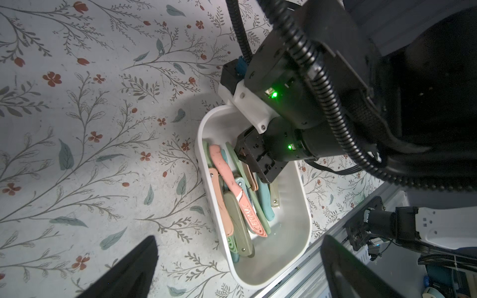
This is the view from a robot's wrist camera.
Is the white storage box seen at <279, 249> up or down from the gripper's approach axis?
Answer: down
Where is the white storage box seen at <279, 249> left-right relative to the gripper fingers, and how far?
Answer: right 7.2 cm
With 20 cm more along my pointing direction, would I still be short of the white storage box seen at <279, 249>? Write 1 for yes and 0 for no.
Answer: 0
